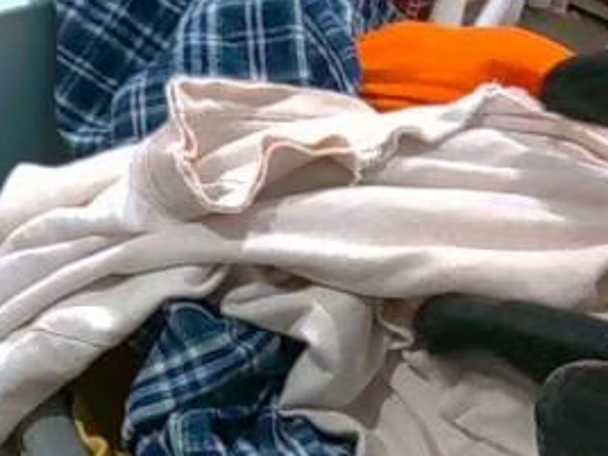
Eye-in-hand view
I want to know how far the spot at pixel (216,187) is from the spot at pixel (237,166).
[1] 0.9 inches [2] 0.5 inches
[2]
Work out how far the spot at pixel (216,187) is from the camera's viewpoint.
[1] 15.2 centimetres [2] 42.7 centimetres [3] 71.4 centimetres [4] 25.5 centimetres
[4]
